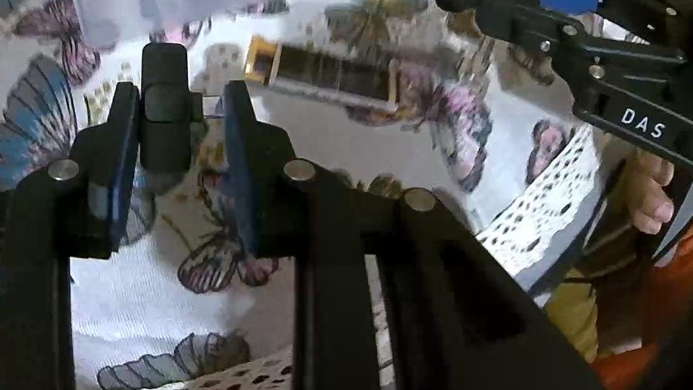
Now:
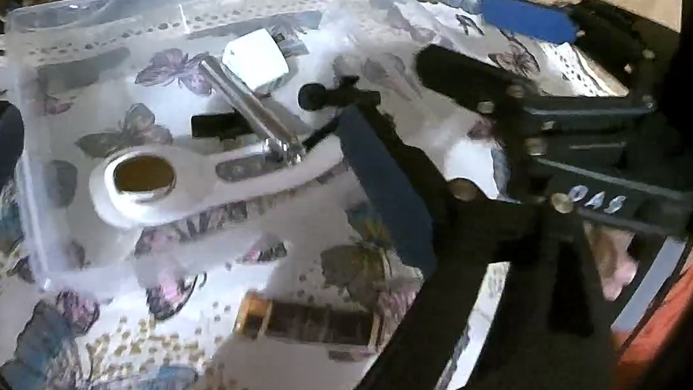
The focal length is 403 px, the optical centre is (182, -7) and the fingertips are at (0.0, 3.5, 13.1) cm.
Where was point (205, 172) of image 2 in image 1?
out of view
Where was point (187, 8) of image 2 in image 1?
out of view
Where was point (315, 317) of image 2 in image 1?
[328, 61]
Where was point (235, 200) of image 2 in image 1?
out of view
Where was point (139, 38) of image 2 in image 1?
out of view
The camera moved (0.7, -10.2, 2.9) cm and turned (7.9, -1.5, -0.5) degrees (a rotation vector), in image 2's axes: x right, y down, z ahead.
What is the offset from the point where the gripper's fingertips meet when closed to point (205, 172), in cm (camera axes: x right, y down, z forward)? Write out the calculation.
Same point in image 1: out of view, so can't triangulate
Depth by eye ≈ 19.0 cm
Right of the camera ≈ 1.2 cm
Down from the camera ≈ 9.1 cm
From the fingertips = (right, down, depth) − fingertips = (1.2, 9.1, 19.0) − (0.0, 3.5, 13.1) = (1.2, 5.6, 5.9) cm
Would the fingertips close on that exact spot? no
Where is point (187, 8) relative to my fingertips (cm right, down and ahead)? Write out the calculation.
Same point in image 1: out of view, so can't triangulate
Depth by eye ≈ 31.3 cm
Right of the camera = (x − centre x) × depth ÷ focal length = (187 − 182) × 31.3 ÷ 403 = 0.4 cm
Down from the camera = (y − centre y) × depth ÷ focal length = (8 − (-7)) × 31.3 ÷ 403 = 1.2 cm
From the fingertips = (right, down, depth) − fingertips = (0.4, 1.2, 31.3) − (0.0, 3.5, 13.1) = (0.4, -2.3, 18.2) cm
Would the fingertips close on that exact spot? no
